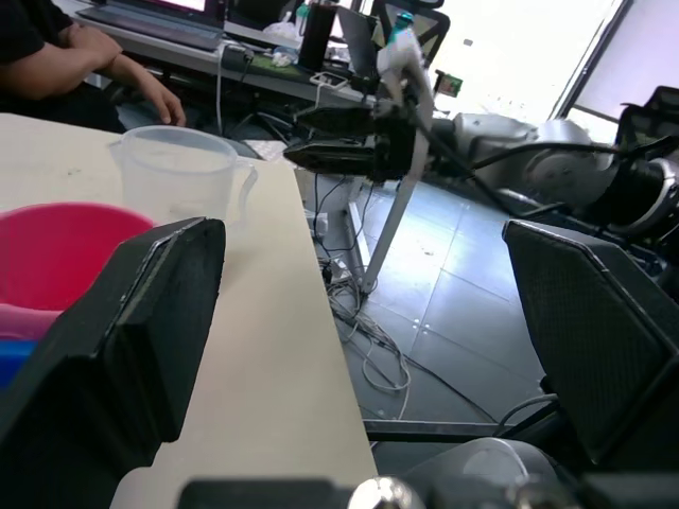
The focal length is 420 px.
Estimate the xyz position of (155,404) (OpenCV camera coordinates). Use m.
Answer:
(-0.029, 0.024, 0.066)

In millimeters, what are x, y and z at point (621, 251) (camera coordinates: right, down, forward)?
(49, 0, 72)

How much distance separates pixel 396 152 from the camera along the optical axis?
0.337 m

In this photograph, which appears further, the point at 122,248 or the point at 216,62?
the point at 216,62

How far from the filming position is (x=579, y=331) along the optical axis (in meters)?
0.071

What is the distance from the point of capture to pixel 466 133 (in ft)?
1.115

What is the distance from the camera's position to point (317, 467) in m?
0.262

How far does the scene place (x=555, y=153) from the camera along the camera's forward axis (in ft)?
1.058

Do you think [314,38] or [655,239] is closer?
[655,239]

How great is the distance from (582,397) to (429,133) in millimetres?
284

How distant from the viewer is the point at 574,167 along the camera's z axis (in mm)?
324

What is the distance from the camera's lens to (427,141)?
1.084 ft

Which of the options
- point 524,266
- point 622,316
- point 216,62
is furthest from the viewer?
point 216,62

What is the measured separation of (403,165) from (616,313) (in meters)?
0.291

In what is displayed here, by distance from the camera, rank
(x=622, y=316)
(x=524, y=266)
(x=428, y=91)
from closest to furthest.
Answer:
(x=622, y=316) < (x=524, y=266) < (x=428, y=91)

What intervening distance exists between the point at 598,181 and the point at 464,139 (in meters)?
0.110

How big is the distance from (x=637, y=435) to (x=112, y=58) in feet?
3.441

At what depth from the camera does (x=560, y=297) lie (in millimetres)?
77

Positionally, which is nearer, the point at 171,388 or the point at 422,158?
the point at 171,388

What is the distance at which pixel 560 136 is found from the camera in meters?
0.324

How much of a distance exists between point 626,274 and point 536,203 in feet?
1.015

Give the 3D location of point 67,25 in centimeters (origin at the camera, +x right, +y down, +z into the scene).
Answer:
(-55.9, -46.6, 85.2)

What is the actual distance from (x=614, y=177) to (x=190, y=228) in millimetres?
348
